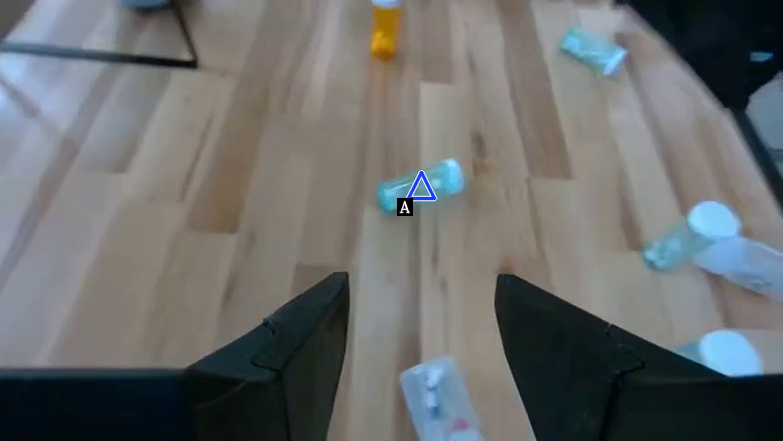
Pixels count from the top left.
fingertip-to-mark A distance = 19.8 cm
